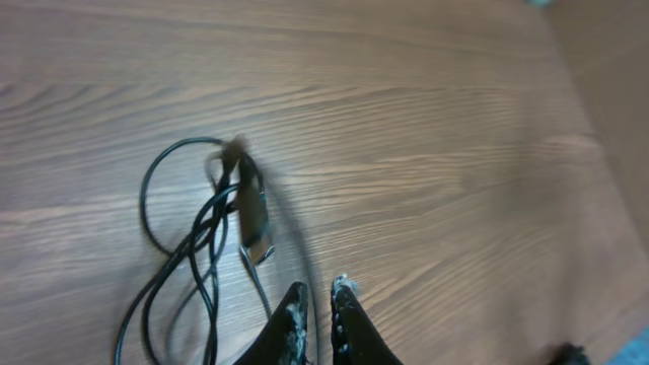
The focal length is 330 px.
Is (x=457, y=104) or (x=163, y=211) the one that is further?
(x=457, y=104)

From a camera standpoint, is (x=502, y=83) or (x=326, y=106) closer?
(x=326, y=106)

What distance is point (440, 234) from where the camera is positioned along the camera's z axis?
49.7 cm

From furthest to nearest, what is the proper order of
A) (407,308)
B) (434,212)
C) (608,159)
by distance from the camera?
(608,159) → (434,212) → (407,308)

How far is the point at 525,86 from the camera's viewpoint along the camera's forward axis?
28.84 inches

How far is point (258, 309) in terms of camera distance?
1.155 ft

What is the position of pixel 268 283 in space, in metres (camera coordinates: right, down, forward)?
(-0.064, 0.111, 0.365)

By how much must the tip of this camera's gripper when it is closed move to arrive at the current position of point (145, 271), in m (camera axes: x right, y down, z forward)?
(-0.173, 0.051, 0.220)

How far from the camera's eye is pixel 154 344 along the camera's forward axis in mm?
303

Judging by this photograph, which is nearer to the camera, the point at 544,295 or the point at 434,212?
the point at 434,212

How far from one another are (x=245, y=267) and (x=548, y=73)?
0.852m

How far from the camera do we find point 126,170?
0.332 meters

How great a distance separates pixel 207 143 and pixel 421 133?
1.104ft

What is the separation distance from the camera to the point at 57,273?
0.286 m

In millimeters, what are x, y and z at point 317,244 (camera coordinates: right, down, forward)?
(-9, 76, 404)

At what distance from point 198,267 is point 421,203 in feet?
1.061

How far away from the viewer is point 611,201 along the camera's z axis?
76.7 centimetres

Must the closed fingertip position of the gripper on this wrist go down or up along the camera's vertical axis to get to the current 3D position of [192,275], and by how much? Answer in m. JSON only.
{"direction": "down", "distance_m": 0.060}

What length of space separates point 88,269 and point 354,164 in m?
0.322

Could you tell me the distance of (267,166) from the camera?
402 millimetres

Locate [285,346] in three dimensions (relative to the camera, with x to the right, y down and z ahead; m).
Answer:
(-0.007, 0.030, 0.060)

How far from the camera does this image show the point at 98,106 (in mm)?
337

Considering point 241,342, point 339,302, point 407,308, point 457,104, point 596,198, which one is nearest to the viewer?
point 339,302

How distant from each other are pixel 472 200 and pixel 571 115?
47.2 cm

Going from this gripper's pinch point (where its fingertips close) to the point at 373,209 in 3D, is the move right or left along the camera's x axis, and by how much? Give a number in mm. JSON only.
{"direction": "right", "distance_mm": 67}

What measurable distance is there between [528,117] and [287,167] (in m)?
0.578

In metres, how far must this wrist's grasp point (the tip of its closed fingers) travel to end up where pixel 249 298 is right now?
0.283
